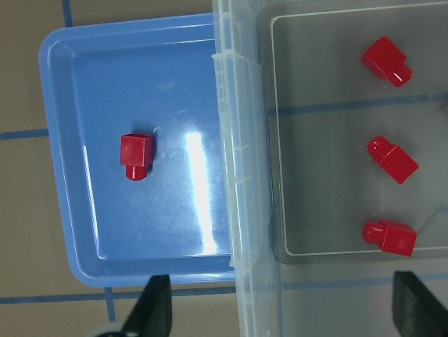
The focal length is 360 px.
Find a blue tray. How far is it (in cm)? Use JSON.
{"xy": [120, 78], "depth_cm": 47.3}
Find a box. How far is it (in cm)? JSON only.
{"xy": [331, 8], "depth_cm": 44.0}
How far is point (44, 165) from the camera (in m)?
0.50
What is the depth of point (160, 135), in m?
0.48
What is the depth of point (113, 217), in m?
0.50
